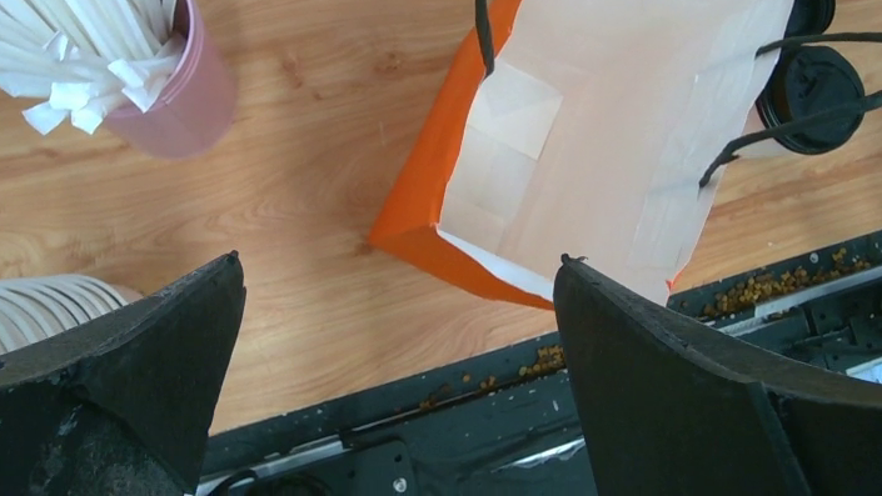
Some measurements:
- Check whether the black lid at <816, 83> sits less than 8 inches away from the jaw tips.
- No
- How far sideways must you move the gripper to be aligned with the pink tumbler at <185, 121>? Tell me briefly.
- Maybe 5.9 inches to the left.
- Compute the distance along the gripper's forward axis from the finger tips to the pink tumbler at <185, 121>. Tell me briefly.
- About 7.7 inches.
